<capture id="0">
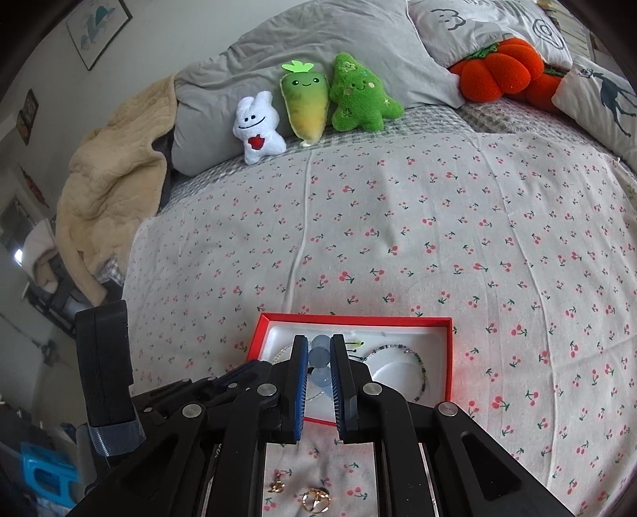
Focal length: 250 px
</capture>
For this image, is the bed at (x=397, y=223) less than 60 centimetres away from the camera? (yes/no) Yes
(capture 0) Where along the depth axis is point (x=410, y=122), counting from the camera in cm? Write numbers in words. Forty-four centimetres
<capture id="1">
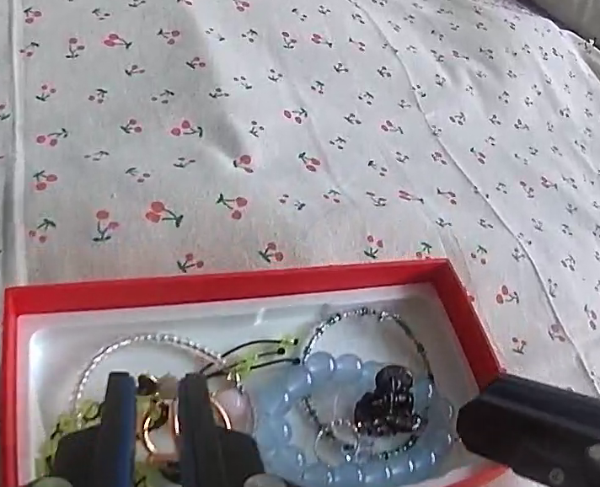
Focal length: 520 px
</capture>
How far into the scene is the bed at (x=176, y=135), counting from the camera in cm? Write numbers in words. Twenty-nine centimetres
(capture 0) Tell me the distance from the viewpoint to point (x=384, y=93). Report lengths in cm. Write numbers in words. Forty-one centimetres
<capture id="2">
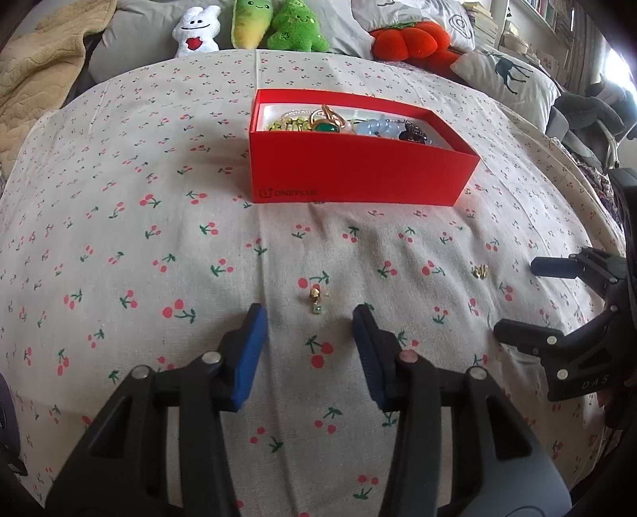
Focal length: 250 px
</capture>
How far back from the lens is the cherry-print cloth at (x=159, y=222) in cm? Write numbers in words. Fourteen centimetres
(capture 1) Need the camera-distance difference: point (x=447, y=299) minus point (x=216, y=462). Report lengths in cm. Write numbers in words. Thirteen centimetres
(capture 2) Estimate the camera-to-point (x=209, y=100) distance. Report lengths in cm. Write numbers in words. Twenty-six centimetres
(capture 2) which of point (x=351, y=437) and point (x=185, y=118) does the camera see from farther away Point (x=185, y=118)
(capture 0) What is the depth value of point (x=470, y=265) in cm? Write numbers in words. Twenty-four centimetres
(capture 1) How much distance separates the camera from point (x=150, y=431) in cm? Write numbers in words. Fifteen centimetres
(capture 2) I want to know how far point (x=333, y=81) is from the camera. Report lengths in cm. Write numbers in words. Thirty-one centimetres
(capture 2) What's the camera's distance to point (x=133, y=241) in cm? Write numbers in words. Thirteen centimetres
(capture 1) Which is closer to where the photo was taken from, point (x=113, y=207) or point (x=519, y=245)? Point (x=113, y=207)
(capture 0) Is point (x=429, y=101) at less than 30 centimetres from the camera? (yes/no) No
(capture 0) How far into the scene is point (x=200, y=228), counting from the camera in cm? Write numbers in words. Forty-four centimetres
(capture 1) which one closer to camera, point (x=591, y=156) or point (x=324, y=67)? Point (x=324, y=67)
